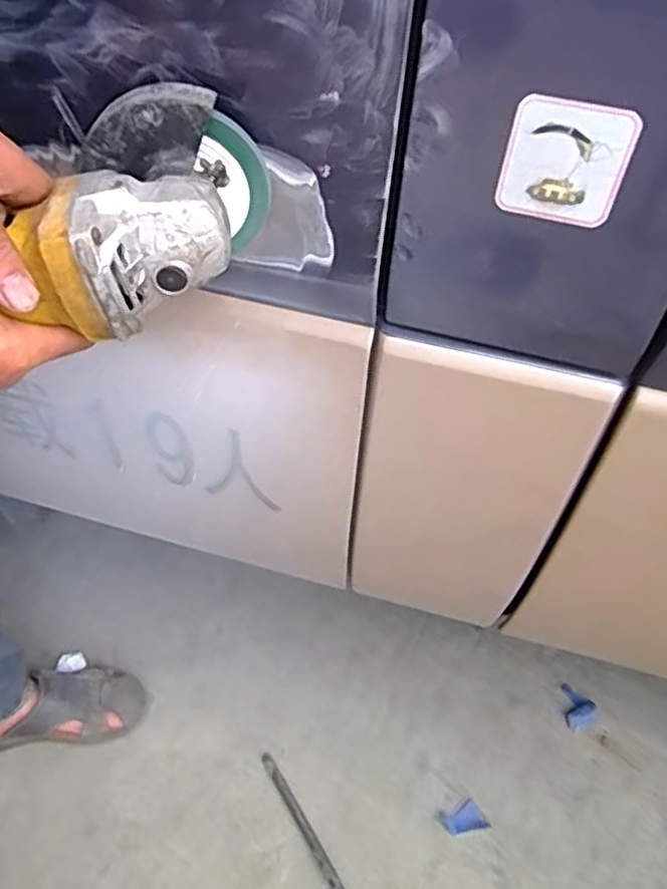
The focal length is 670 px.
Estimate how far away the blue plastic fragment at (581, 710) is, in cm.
100.0
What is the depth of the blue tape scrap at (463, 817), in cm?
88.6
